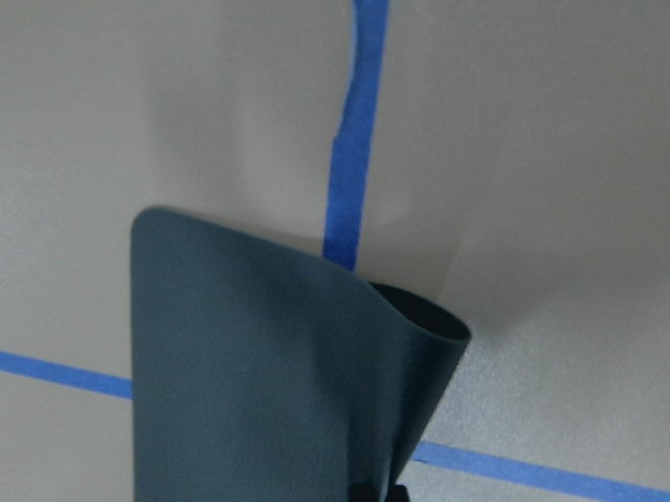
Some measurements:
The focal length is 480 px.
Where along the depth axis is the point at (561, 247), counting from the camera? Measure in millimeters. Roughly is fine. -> The depth is 127 millimetres.
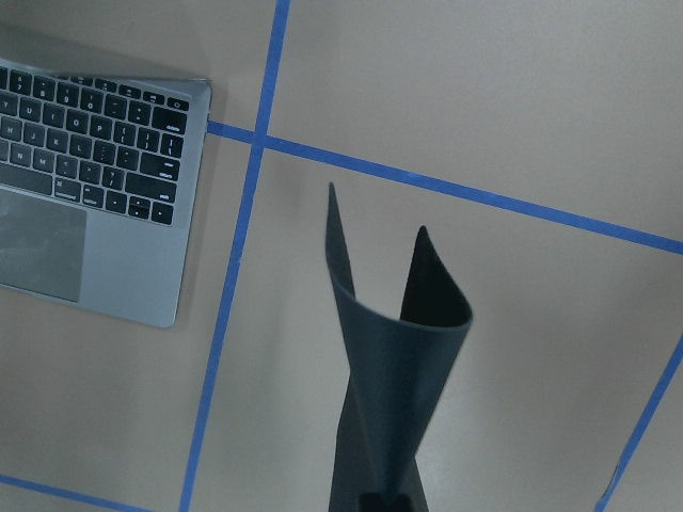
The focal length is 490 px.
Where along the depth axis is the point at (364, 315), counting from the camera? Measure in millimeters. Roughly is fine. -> The depth is 130 millimetres.
